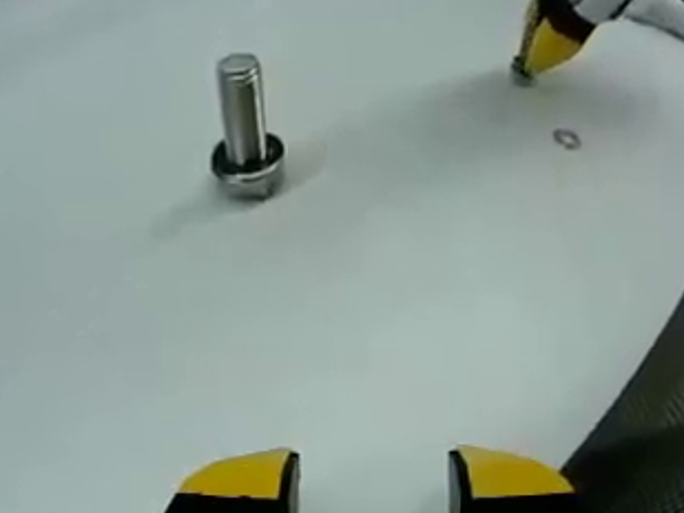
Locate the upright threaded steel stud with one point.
(244, 124)
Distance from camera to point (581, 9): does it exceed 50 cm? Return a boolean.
false
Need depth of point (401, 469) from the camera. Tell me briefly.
Seen from the camera, point (401, 469) lies at a depth of 15.0 cm.
